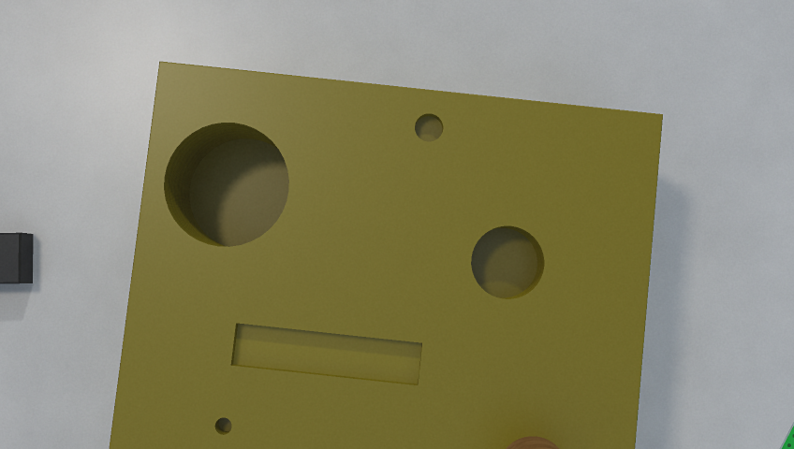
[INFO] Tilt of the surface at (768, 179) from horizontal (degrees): 0
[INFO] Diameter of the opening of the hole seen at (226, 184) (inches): 1.9
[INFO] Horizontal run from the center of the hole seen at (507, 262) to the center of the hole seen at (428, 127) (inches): 2.3
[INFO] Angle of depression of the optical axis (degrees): 86
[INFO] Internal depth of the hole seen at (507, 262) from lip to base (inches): 0.5
